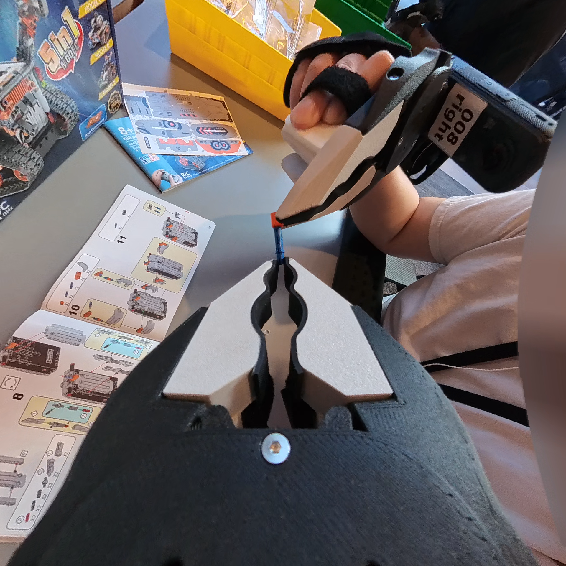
viewer distance to point <213, 276>: 33.6 centimeters
point <45, 388> / point <213, 276> distance: 20.1 centimeters
point <520, 534> distance to camera: 20.0 centimeters
point <45, 388> vs point <138, 154> farther: Point <138, 154>
